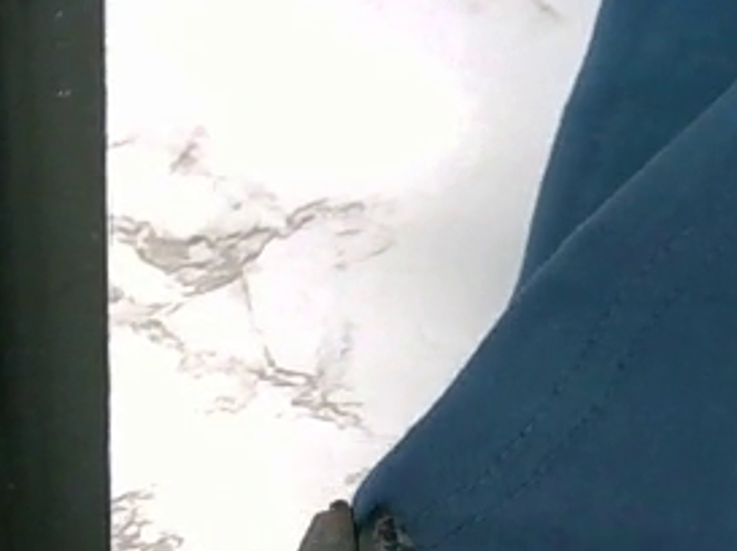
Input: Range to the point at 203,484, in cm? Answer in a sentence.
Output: The depth is 23.6 centimetres.
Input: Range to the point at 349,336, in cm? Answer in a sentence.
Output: The depth is 21.8 centimetres.
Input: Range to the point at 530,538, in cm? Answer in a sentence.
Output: The depth is 19.2 centimetres.
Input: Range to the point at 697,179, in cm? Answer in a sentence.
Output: The depth is 17.7 centimetres.
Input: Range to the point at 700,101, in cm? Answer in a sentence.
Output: The depth is 18.2 centimetres.
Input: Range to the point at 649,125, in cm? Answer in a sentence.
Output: The depth is 18.5 centimetres.
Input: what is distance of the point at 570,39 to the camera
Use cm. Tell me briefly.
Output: Depth: 19.2 centimetres.
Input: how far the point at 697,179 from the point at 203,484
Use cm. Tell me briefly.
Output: About 12.6 centimetres apart.
